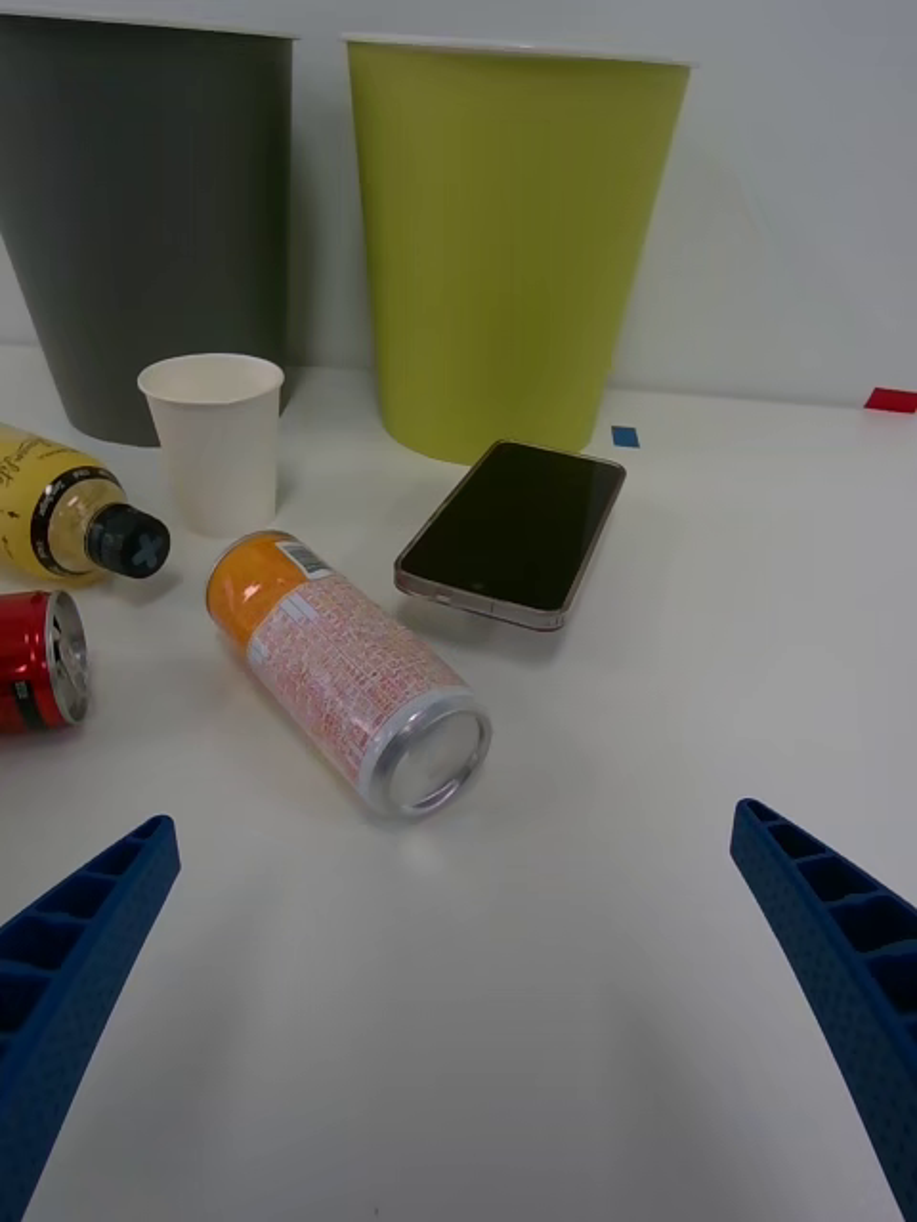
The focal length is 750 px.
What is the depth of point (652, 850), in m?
0.264
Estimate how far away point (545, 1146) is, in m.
0.190
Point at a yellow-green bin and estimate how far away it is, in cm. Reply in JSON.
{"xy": [505, 231], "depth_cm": 40.8}
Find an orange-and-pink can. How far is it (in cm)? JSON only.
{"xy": [377, 701], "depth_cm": 24.8}
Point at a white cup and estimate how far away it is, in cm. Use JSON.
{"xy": [218, 430], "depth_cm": 36.7}
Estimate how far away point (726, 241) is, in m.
0.570
